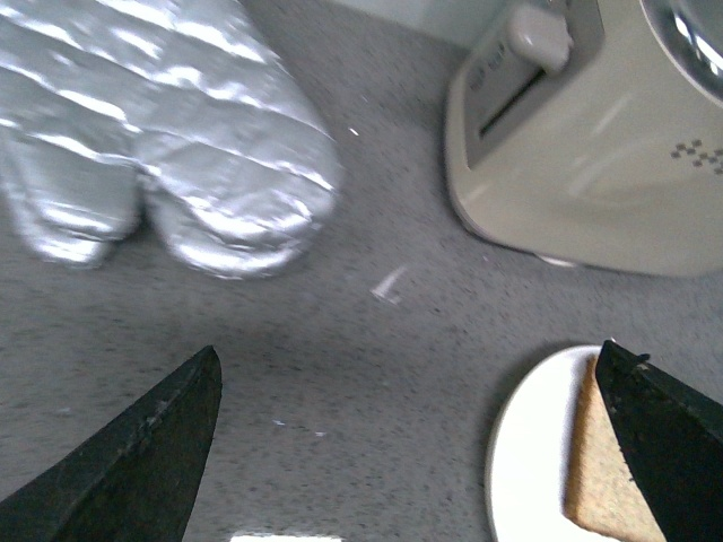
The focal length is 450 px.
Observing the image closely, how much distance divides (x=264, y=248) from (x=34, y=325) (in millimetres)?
122

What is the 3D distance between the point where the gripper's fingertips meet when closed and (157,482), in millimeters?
54

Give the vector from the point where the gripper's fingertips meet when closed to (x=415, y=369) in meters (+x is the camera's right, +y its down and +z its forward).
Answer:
(0.024, 0.040, 0.184)

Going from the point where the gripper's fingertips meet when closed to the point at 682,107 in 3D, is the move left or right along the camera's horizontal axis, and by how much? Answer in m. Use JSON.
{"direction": "right", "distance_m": 0.120}

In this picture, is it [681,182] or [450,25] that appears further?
[450,25]

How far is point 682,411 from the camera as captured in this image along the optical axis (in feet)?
0.251

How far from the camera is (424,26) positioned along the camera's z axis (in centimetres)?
38.4

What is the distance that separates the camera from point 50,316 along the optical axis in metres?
0.231

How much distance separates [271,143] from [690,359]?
1.205 feet

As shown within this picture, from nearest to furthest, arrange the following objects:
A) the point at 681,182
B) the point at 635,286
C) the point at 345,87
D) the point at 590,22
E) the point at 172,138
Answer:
the point at 590,22, the point at 681,182, the point at 172,138, the point at 345,87, the point at 635,286

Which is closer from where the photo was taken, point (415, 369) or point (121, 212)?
point (121, 212)

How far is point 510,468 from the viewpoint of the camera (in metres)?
0.276

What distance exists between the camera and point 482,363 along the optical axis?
0.995ft

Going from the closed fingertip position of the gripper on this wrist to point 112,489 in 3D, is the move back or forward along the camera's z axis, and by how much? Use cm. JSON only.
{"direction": "back", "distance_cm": 3.8}

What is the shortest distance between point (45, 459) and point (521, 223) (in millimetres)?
289

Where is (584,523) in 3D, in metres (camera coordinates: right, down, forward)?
(0.136, 0.149, 0.271)

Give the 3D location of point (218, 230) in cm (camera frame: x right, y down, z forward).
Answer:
(-7.4, -2.4, 23.5)

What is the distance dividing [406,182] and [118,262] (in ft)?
0.648

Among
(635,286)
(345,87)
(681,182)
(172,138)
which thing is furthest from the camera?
(635,286)

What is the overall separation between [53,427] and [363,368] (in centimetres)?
16.2

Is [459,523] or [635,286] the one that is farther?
[635,286]

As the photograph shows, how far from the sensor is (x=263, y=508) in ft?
0.761

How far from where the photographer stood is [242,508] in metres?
0.229

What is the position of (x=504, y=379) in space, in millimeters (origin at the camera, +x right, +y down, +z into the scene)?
(97, 69, 305)

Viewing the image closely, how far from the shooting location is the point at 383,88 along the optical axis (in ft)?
1.166

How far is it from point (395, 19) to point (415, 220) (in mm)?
189

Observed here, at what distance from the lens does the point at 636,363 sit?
8.9 centimetres
